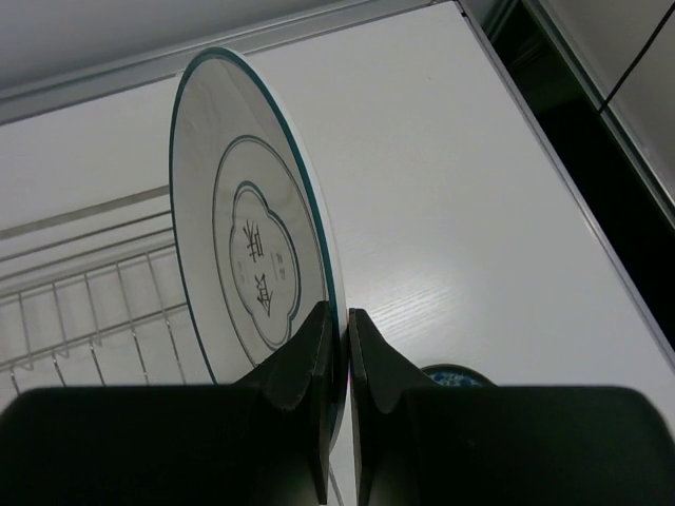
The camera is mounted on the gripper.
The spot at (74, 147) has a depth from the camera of 0.455 m.
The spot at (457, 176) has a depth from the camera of 0.505 m.
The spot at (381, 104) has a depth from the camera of 0.520 m.
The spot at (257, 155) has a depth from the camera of 0.171 m.
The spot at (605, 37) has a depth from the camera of 0.626 m.
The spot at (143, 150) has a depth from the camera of 0.464 m.
